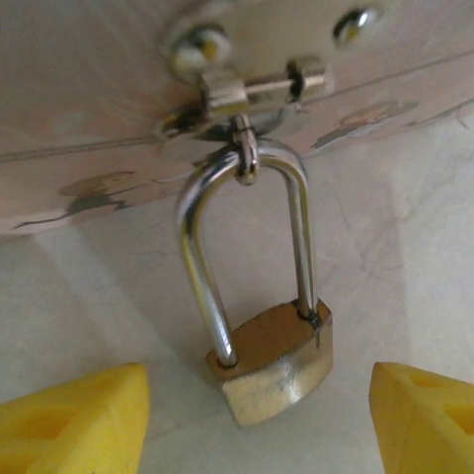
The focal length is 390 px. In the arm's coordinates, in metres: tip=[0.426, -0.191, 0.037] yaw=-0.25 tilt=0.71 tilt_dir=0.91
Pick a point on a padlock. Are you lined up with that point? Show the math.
Padlock: pixel (276, 360)
Going straight down, the gripper lands at: (259, 385)
Offset right in the image ~ 0.001 m
Offset up in the image ~ 0.007 m
Image right, in the arm's axes = (cos(yaw), sin(yaw)) = (cos(-0.25), sin(-0.25)) = (0.969, -0.247)
Image up, in the arm's axes = (-sin(yaw), cos(yaw)) = (0.247, 0.969)
Move = offset right * image right + offset up * image up = 0.001 * (0.969, -0.247) + 0.007 * (0.247, 0.969) = (0.003, 0.007) m
Goal = tip + move = (0.426, -0.191) + (0.003, 0.007) = (0.429, -0.184) m
Distance to move = sqrt(0.003**2 + 0.007**2) = 0.008 m
Lined up (within 0.02 m)? 0.008 < 0.02, so yes
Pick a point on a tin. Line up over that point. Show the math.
Tin: pixel (95, 89)
Going straight down, the gripper lands at: (259, 385)
Offset right in the image ~ -0.036 m
Offset up in the image ~ 0.041 m
Image right, in the arm's axes = (cos(yaw), sin(yaw)) = (cos(-0.25), sin(-0.25)) = (0.969, -0.247)
Image up, in the arm's axes = (-sin(yaw), cos(yaw)) = (0.247, 0.969)
Move = offset right * image right + offset up * image up = -0.036 * (0.969, -0.247) + 0.041 * (0.247, 0.969) = (-0.025, 0.049) m
Goal = tip + move = (0.426, -0.191) + (-0.025, 0.049) = (0.401, -0.142) m
Distance to move = sqrt((-0.025)**2 + 0.049**2) = 0.055 m
Lined up before moving (within 0.02 m)? 0.055 >= 0.02, so no
